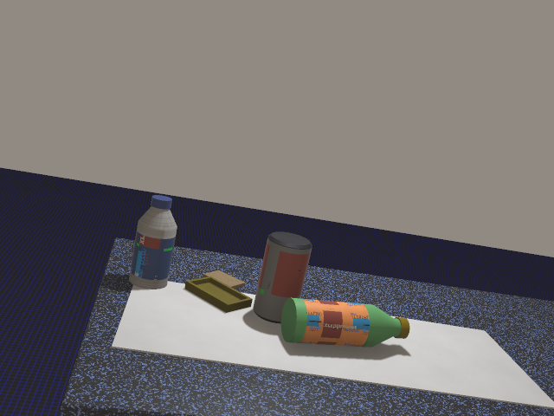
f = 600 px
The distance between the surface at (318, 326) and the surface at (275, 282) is 9.5 cm.
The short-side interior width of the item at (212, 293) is 4.4 cm.
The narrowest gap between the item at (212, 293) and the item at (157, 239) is 2.7 cm.
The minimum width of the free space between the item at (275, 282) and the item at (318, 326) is 1.7 cm.
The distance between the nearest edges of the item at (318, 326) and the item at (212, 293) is 7.5 cm.
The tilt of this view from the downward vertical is 77 deg.
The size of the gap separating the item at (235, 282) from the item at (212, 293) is 1.2 cm.
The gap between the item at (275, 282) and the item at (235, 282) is 6.5 cm.
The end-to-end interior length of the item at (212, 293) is 8.4 cm.
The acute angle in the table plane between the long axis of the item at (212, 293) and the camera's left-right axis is 41 deg.
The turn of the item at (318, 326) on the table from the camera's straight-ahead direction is 71 deg.
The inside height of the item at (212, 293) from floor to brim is 0.8 cm.
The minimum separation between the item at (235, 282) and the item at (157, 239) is 7.3 cm.
